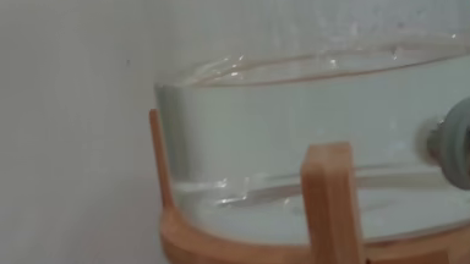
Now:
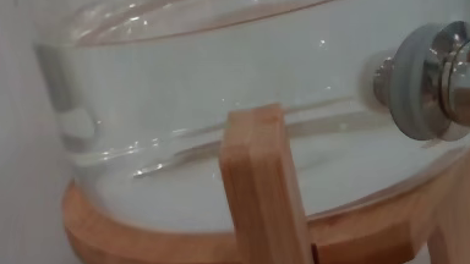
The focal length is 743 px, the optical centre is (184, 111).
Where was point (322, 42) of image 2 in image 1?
[388, 103]
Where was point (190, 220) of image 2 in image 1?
[268, 236]
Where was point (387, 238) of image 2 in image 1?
[428, 262]
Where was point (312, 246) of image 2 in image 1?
[367, 260]
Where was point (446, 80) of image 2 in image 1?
out of view
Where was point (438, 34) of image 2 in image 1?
out of view
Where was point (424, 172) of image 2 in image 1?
[464, 218]
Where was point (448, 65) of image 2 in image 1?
out of view
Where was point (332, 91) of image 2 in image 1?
[393, 141]
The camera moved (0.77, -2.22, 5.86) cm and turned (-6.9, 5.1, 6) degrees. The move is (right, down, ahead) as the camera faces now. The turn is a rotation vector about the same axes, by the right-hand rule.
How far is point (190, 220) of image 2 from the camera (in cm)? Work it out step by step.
Match in image 1: (268, 236)
Lens distortion: small
Corrected for the turn = (268, 236) rotated by (6.9, -5.1, -6) degrees = (209, 139)
Shift in y = 139 - 220 = -81 px
Pixels from centre = 139 - 111 = 28 px
Depth = (focal length · move down - pixels from centre · move ahead) / shift = (743 · (-2.22) - 28 · 5.86) / (-81) = (-1649.46 - 164.08) / (-81) = -1813.54 / (-81) = 22.4 cm
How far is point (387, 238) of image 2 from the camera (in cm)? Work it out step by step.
Match in image 1: (428, 262)
Lens distortion: small
Corrected for the turn = (428, 262) rotated by (6.9, -5.1, -6) degrees = (363, 146)
Shift in y = 146 - 238 = -92 px
Pixels from centre = 146 - 111 = 35 px
Depth = (focal length · move down - pixels from centre · move ahead) / shift = (743 · (-2.22) - 35 · 5.86) / (-92) = (-1649.46 - 205.1) / (-92) = -1854.56 / (-92) = 20.2 cm
